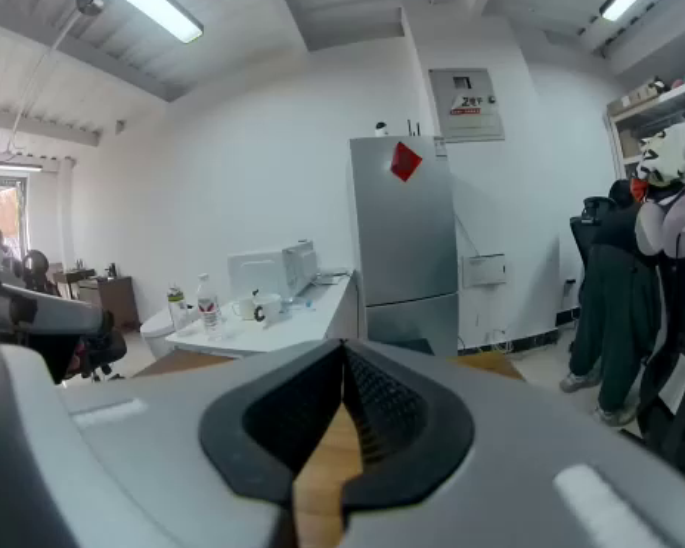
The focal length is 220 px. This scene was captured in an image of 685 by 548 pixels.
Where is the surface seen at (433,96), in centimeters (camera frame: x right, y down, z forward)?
(63.5, -118.4, 115.8)

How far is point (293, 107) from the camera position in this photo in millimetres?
1456

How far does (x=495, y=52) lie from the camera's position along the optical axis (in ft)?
3.226

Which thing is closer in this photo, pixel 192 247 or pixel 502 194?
pixel 502 194

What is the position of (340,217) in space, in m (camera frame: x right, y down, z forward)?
(-0.016, -0.410, 1.591)

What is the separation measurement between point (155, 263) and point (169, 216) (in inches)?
21.82

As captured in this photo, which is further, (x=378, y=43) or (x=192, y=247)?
(x=192, y=247)

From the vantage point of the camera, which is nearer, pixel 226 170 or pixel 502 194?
pixel 502 194

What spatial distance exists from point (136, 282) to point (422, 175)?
3.073 meters

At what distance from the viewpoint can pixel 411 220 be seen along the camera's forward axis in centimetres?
103.3

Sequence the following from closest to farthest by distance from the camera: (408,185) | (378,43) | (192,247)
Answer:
1. (408,185)
2. (378,43)
3. (192,247)

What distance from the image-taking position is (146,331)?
58.18 inches

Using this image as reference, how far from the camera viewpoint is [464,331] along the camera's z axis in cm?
149.1

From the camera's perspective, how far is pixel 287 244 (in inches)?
67.01

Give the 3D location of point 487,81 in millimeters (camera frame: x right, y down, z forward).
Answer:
(1076, -1334, 1064)

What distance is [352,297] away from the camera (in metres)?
1.342

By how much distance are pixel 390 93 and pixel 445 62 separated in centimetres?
48.1

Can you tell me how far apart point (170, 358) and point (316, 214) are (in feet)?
4.224

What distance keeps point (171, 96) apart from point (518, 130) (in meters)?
3.316

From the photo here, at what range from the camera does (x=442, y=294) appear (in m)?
1.121

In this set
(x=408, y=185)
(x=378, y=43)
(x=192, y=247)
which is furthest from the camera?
(x=192, y=247)

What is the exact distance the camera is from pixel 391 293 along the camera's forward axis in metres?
1.107

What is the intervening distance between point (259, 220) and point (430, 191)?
1.315m
